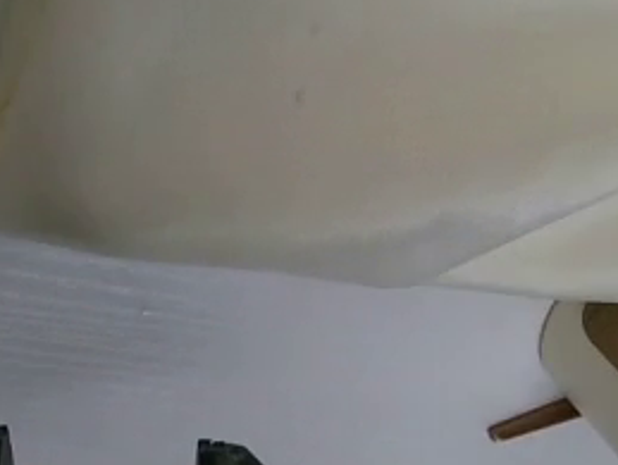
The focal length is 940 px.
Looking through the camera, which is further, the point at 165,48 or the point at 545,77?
the point at 545,77

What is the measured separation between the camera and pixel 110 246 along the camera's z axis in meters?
0.17

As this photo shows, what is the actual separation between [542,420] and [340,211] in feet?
0.40

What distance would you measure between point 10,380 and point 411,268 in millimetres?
84

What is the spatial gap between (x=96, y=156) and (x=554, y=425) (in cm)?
17.8

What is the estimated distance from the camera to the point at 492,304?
0.23 meters

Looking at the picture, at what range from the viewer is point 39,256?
0.17 meters

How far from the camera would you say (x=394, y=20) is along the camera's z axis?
0.17 metres

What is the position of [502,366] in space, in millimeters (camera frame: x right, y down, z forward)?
(49, 35, 253)

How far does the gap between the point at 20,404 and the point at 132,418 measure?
28 millimetres

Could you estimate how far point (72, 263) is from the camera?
169mm

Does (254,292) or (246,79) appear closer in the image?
(246,79)

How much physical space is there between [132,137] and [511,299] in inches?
4.50

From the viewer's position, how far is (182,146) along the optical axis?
162mm

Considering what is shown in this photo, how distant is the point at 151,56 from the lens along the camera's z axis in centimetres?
14.9

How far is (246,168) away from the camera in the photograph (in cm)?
17.1

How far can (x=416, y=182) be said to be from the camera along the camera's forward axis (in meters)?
0.19

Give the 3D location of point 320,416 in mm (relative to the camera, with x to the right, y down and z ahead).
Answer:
(3, 46, 234)

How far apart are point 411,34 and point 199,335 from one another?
0.07 metres

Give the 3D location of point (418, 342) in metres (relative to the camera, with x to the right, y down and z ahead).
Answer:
(0.025, 0.027, 0.231)

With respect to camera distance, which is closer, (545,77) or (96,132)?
(96,132)
